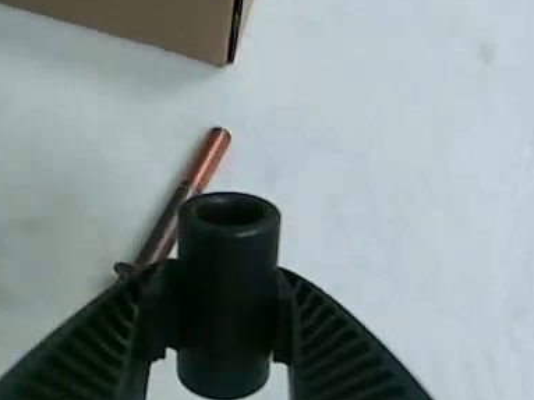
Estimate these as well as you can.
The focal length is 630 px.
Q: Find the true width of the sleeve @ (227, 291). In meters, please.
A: 0.020 m.
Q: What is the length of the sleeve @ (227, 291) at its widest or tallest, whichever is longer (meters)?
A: 0.043 m.
